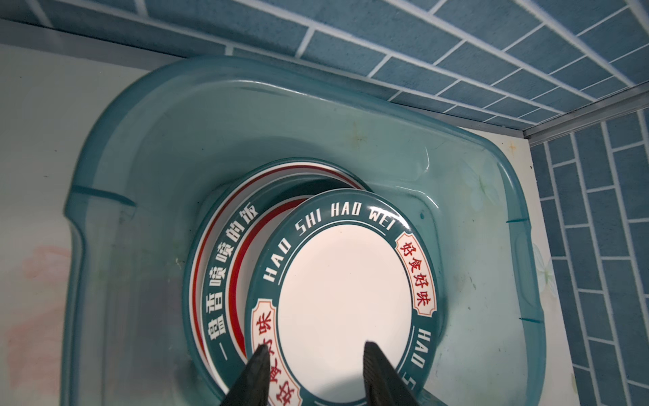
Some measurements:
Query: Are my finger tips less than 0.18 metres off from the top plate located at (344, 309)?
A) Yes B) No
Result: A)
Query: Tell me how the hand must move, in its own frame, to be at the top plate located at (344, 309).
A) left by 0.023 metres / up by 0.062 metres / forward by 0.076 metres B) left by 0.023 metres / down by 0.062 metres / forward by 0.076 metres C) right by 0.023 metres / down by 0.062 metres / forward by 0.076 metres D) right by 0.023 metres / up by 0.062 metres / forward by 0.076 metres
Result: C)
